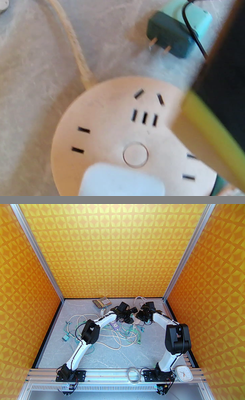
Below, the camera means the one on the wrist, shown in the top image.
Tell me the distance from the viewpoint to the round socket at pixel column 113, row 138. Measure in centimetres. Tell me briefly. I'd estimate 13.3 centimeters.
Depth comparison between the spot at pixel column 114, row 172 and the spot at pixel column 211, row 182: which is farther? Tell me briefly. The spot at pixel column 211, row 182 lies farther out.
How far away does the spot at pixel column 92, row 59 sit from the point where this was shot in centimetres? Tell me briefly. Around 18.8 centimeters.
